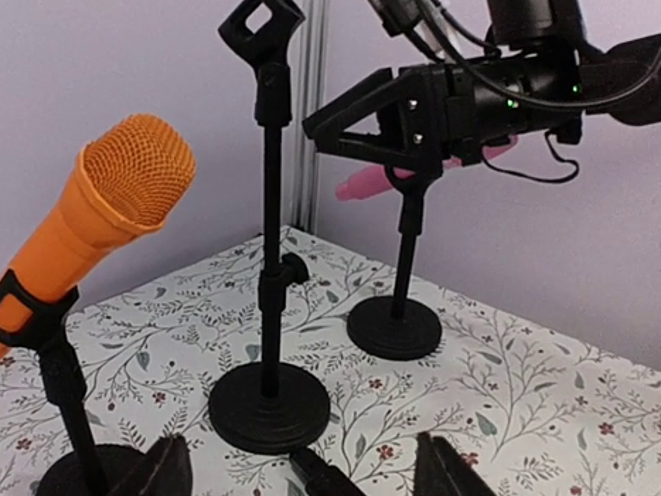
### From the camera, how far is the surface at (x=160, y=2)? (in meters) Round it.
Approx. 0.50 meters

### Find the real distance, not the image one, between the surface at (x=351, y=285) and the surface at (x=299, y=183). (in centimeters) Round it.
Approx. 24 centimeters

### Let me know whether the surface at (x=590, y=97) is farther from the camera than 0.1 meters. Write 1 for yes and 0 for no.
1

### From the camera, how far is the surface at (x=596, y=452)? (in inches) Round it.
Approx. 15 inches

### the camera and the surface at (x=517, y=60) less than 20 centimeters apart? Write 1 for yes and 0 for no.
0

